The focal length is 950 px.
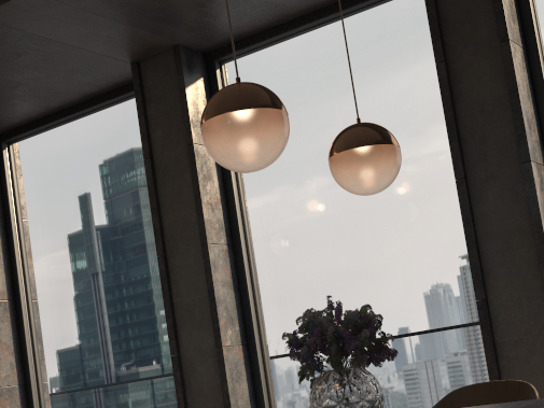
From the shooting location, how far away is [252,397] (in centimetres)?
550

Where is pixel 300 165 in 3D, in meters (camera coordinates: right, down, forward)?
(0.16, -0.22, 5.54)

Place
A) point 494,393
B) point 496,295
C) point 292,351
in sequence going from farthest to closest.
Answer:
point 496,295
point 494,393
point 292,351

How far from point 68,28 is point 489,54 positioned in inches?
88.0

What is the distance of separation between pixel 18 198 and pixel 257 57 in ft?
7.09

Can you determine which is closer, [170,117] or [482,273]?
[482,273]

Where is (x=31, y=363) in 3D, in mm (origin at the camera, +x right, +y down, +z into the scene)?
(-1684, 1117, 6584)

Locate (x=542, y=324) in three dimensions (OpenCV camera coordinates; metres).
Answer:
(1.27, 0.57, 4.43)

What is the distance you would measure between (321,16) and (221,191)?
1.16 m

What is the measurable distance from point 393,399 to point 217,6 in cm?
234

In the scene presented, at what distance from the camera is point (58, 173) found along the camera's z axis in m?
6.59

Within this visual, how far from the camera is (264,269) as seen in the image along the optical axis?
561 cm

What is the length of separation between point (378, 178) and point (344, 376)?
713 millimetres

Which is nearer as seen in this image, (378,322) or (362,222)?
(378,322)

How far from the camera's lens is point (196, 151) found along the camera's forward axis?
560cm

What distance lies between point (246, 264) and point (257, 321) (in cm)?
35

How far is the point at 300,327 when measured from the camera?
2784 millimetres

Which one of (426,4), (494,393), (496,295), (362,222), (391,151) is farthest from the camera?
(362,222)

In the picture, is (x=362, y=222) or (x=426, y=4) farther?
(x=362, y=222)

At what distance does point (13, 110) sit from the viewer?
6427mm

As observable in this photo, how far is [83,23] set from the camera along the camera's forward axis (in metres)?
5.21

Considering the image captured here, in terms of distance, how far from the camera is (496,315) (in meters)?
4.56

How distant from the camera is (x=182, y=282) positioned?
560 centimetres
